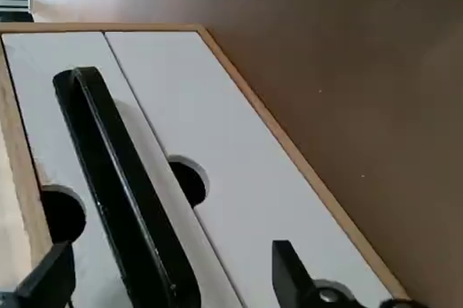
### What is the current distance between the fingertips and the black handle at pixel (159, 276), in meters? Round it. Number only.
0.02

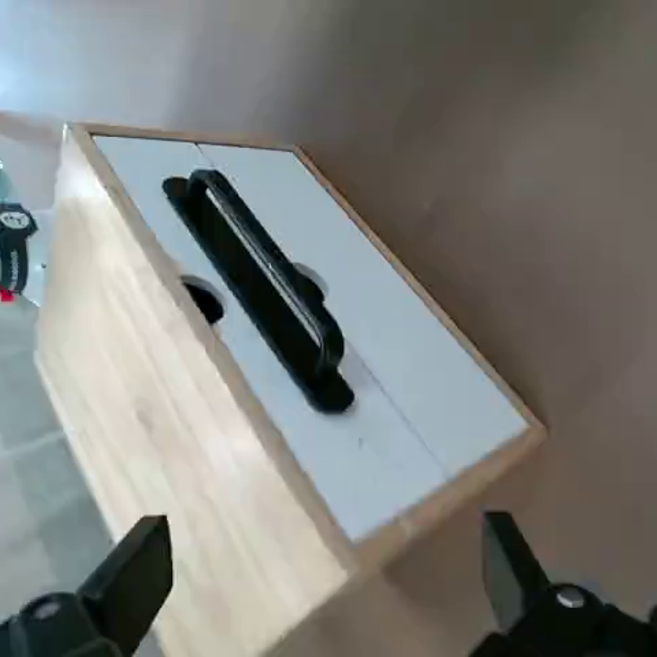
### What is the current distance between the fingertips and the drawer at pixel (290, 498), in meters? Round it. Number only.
0.10

